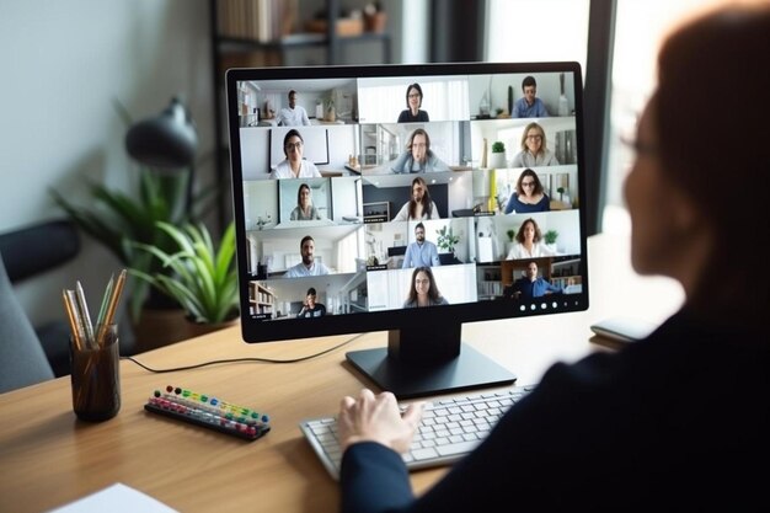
End to end, the pen holder spans about 0.12 m.
The span of the computer monitor from edge to edge is 0.47 m.
The real-world width of the pen holder is close to 0.06 m.
